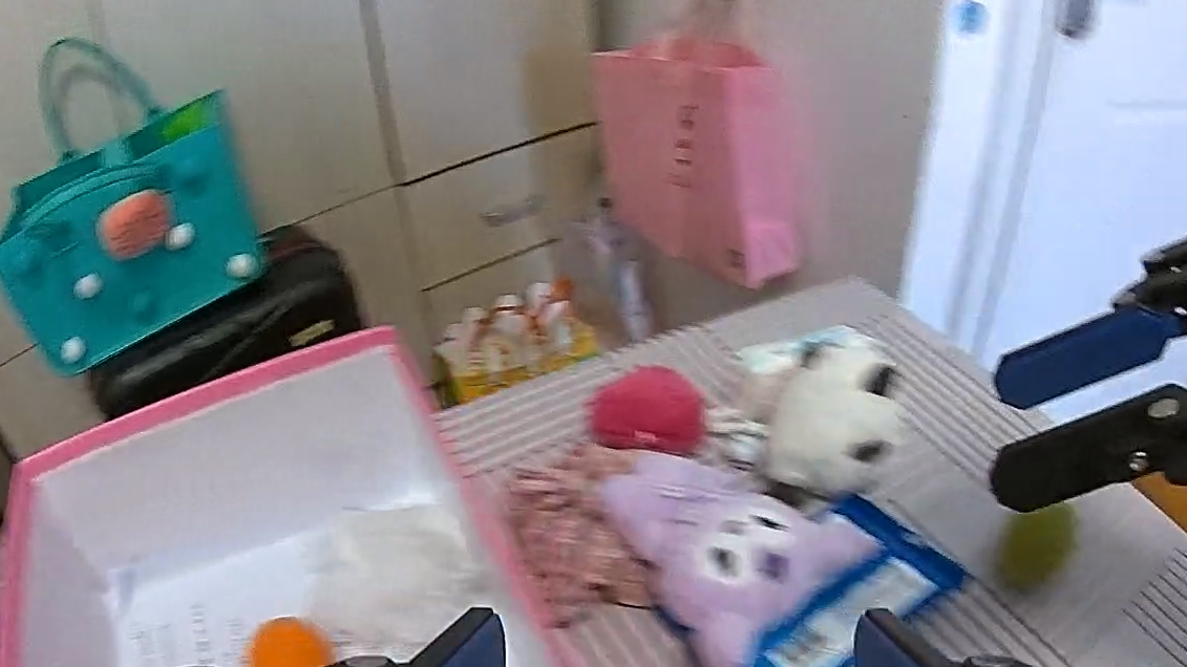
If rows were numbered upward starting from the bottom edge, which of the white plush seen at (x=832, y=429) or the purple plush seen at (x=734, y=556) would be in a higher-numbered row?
The white plush
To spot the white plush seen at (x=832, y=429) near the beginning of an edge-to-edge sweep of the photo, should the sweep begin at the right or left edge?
Right
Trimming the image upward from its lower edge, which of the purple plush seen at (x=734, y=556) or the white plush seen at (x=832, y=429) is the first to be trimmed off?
The purple plush
